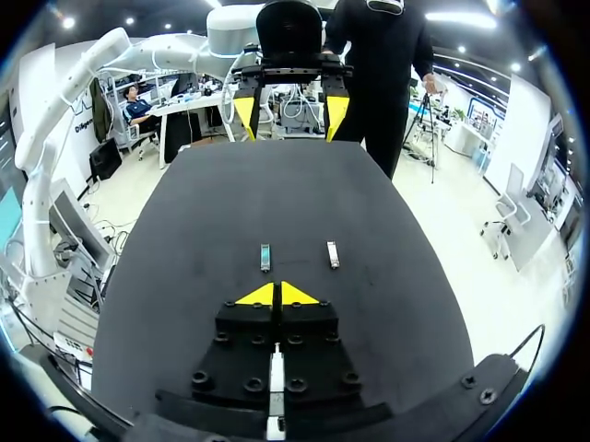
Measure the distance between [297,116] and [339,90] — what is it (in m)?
2.377

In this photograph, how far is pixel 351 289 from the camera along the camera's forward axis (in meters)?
0.275

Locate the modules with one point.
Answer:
(265, 257)

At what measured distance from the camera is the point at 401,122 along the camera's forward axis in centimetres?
71.9

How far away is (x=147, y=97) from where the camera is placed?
2752 mm

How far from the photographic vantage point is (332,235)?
35.4 centimetres

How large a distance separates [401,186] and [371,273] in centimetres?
193.5

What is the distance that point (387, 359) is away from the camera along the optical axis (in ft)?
0.615

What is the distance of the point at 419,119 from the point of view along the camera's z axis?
1.707m

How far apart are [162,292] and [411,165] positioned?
2851 millimetres

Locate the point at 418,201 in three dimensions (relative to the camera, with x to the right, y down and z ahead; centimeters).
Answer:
(138.5, -14.3, 165.7)

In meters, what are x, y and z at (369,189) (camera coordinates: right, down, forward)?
(0.211, -0.064, 0.451)

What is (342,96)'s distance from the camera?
15.7cm

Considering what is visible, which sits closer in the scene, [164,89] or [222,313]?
[222,313]

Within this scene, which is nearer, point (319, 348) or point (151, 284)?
point (319, 348)

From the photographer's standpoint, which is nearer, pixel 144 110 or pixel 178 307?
pixel 178 307

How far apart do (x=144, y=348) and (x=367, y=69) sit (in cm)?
107.3

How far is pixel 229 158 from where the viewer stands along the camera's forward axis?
22.08 inches
